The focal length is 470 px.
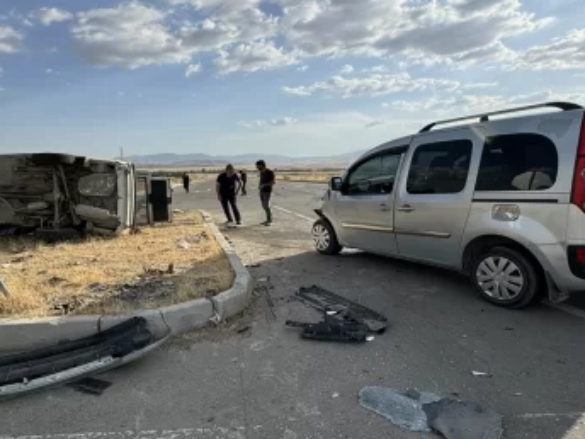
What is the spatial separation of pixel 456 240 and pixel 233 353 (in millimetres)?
2721

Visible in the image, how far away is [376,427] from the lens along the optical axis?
2.67 metres

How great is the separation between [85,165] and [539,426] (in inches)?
328

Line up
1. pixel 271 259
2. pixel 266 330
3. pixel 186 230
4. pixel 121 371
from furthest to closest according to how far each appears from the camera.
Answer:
pixel 186 230 → pixel 271 259 → pixel 266 330 → pixel 121 371

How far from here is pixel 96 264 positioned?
255 inches

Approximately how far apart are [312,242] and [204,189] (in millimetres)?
26716

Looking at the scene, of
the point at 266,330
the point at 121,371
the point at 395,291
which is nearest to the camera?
the point at 121,371

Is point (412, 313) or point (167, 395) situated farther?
point (412, 313)

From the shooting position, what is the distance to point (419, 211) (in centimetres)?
545

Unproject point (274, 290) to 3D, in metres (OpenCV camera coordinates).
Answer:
(-0.22, 0.84, 5.51)

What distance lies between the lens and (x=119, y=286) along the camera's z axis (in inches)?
206

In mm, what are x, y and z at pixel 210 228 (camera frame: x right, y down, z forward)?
(-1857, 210, 10384)

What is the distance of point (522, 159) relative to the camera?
4374 mm

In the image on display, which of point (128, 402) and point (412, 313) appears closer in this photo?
point (128, 402)

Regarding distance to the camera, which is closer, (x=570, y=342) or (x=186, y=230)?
(x=570, y=342)

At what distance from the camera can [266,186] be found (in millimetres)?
11541

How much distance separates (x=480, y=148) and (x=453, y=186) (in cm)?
48

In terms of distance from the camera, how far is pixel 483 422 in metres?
2.68

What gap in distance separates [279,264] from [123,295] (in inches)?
103

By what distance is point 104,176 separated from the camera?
875 centimetres

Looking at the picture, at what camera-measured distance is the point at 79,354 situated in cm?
349

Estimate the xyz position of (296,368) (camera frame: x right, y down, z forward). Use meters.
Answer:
(0.03, 1.10, 3.44)

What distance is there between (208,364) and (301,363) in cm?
70
